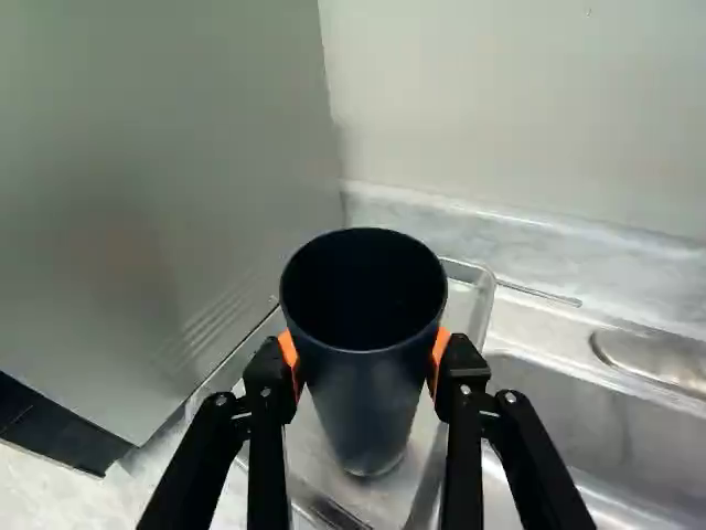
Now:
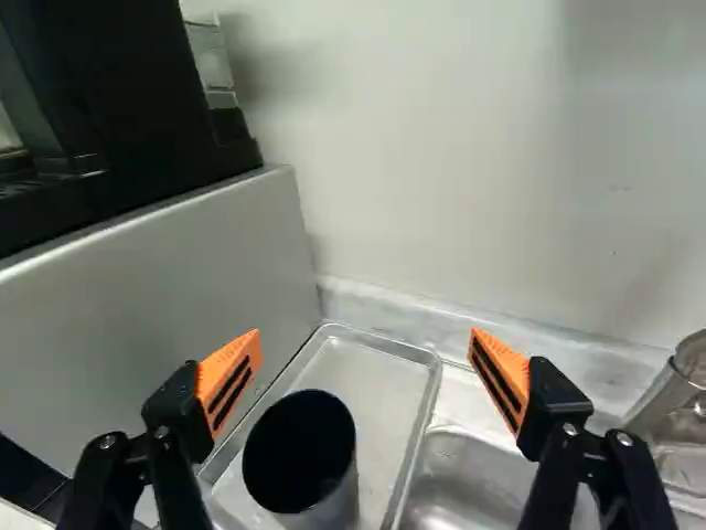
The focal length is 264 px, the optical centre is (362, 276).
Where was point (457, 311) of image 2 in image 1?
[521, 216]
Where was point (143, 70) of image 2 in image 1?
out of view
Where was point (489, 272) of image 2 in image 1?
[577, 154]
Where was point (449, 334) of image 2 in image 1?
[503, 245]
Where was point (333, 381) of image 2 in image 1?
hidden
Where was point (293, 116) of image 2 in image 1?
out of view
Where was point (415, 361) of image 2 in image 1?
[459, 279]
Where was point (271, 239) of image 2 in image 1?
[283, 86]
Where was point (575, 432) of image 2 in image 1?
on the gripper
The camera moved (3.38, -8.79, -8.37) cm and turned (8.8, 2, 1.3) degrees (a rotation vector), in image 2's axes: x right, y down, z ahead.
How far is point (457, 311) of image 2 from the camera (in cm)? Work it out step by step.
Match in image 1: (521, 216)
Lens distortion: small
Corrected for the turn = (521, 216) rotated by (-8.8, -2, -1.3) degrees = (504, 255)
Disparity in y = 255 - 311 = -56 px
Pixels from centre = 255 - 276 = -21 px
Depth = (focal length × move down - pixels from centre × move ahead) / disparity = (264 × (-8.79) - (-21) × (-8.37)) / (-56) = (-2320.56 - 175.77) / (-56) = -2496.33 / (-56) = 44.6 cm
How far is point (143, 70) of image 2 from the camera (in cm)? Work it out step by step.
Match in image 1: out of view, so can't triangulate
Depth ≈ 22.1 cm
